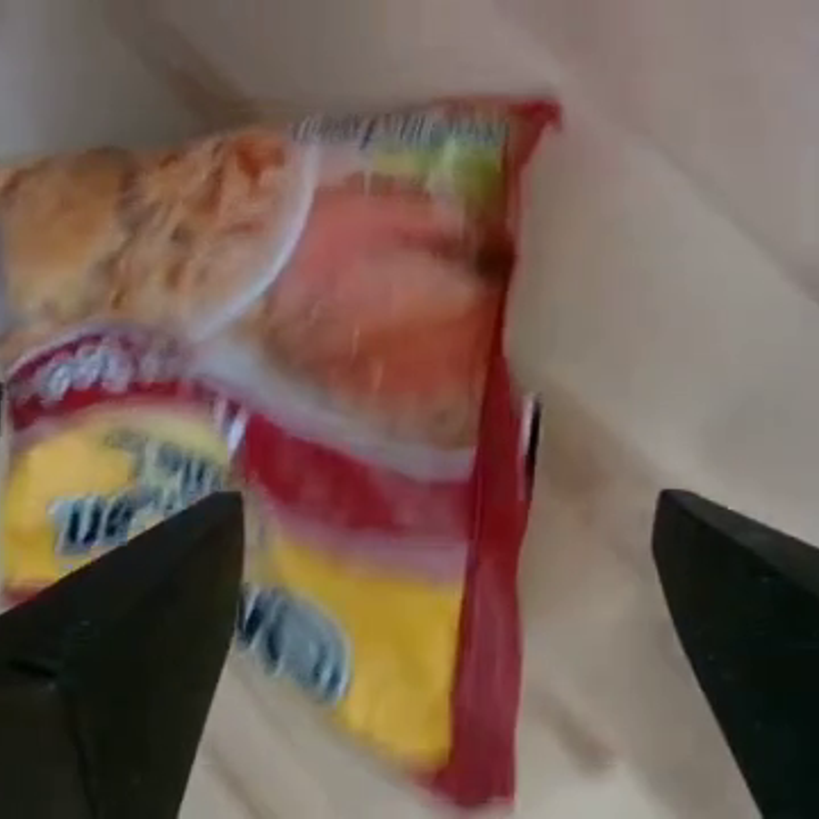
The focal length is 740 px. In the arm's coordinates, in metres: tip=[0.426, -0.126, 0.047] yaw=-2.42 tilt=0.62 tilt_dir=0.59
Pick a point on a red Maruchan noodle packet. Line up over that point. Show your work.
Red Maruchan noodle packet: pixel (242, 294)
Spot straight below the gripper: (507, 506)
Error right in the picture: about -0.040 m
Error up in the picture: about 0.033 m
Picture right, in the arm's axes = (cos(yaw), sin(yaw)) = (cos(-2.42), sin(-2.42)) = (-0.751, -0.661)
Picture up, in the arm's axes = (-sin(yaw), cos(yaw)) = (0.661, -0.751)
Move = error right * picture right + error up * picture up = -0.040 * (-0.751, -0.661) + 0.033 * (0.661, -0.751) = (0.052, 0.002) m
Goal = tip + move = (0.426, -0.126) + (0.052, 0.002) = (0.478, -0.124) m
Length of the move = sqrt(0.052^2 + 0.002^2) = 0.052 m
Already lined up (within 0.02 m)? 0.052 >= 0.02, so no
